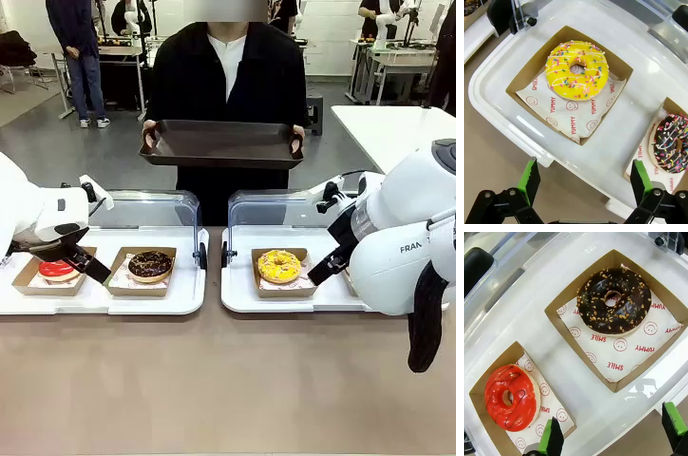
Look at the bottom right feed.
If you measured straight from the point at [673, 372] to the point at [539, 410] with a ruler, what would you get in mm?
~185 mm.
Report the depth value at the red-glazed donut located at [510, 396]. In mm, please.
~259 mm.
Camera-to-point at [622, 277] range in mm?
~231 mm.
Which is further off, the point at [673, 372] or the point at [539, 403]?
The point at [539, 403].
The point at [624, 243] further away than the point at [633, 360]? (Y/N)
Y.
